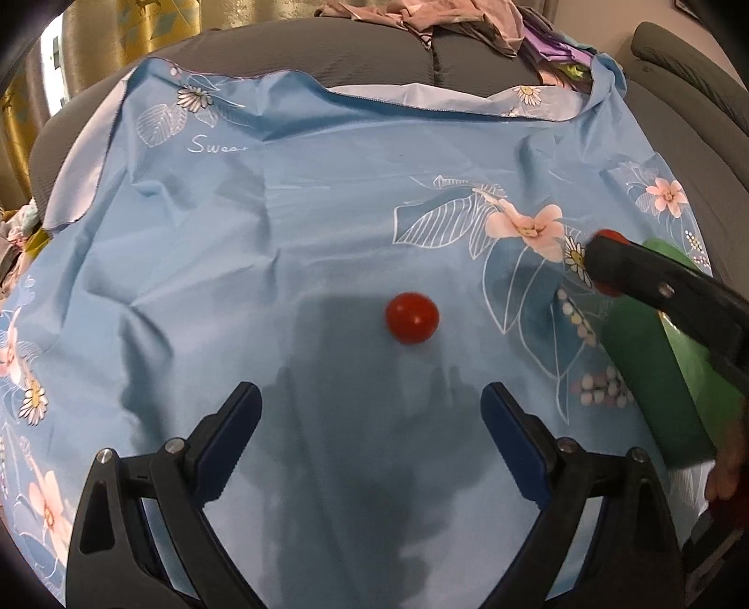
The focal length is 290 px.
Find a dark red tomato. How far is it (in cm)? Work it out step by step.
Location: (412, 315)
Opposite edges: (396, 296), (428, 338)
Size in pixels = sqrt((428 - 396)**2 + (338 - 296)**2) = 53 px
Physical size ~ 3.1 cm
Depth = focal length * physical size / size in pixels = 290 * 3.1 / 53 = 17.0 cm
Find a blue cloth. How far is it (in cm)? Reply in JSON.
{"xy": [253, 225], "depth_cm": 18.8}
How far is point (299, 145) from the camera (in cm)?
32.0
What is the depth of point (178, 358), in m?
0.152
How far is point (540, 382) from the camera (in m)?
0.160
